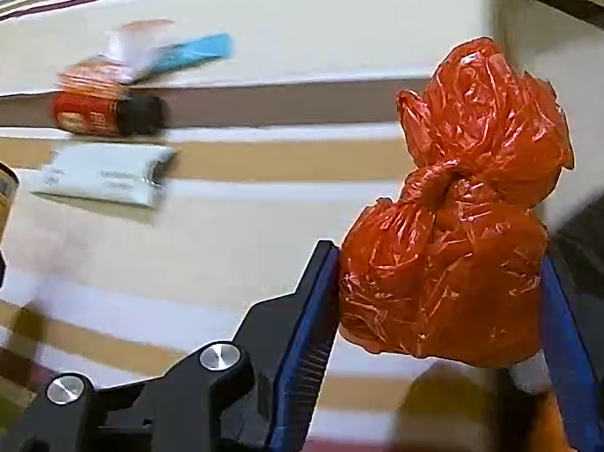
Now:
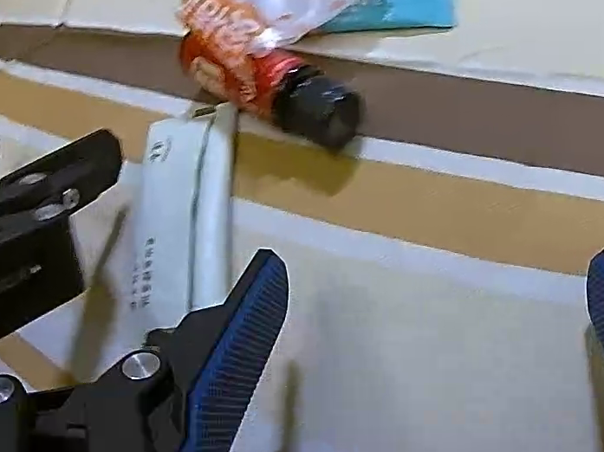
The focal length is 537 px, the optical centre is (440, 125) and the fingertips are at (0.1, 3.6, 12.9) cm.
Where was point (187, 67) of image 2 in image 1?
[57, 117]
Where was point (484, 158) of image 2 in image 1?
[238, 129]
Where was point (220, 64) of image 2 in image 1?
[79, 109]
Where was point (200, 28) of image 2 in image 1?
[72, 86]
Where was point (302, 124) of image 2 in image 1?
[134, 129]
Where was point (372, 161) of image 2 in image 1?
[172, 143]
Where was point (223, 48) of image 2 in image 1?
[84, 88]
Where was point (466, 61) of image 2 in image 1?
[234, 76]
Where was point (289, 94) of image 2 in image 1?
[124, 115]
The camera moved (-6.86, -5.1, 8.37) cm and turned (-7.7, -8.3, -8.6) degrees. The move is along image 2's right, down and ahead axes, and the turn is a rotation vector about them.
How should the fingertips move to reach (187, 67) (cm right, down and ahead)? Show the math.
Same point in image 1: (57, 117)
Lens distortion: too large to triangulate
Depth ≈ 17.3 cm
Right of the camera ≈ -8.9 cm
Down from the camera ≈ -2.0 cm
From the fingertips = (right, down, depth) - fingertips = (-8.9, -2.0, 17.3) - (0.1, 3.6, 12.9) = (-9.0, -5.6, 4.4) cm
If I closed now, would that point be between the fingertips? no
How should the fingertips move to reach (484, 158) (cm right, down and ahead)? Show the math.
Same point in image 1: (238, 129)
Lens distortion: too large to triangulate
Depth ≈ 15.8 cm
Right of the camera = (x - centre x) · depth / focal length = (484 - 440) · 15.8 / 537 = 1.3 cm
Down from the camera = (y - centre y) · depth / focal length = (158 - 125) · 15.8 / 537 = 1.0 cm
From the fingertips = (right, down, depth) - fingertips = (1.3, 1.0, 15.8) - (0.1, 3.6, 12.9) = (1.2, -2.6, 2.9) cm
If I closed now, would that point be between the fingertips? no
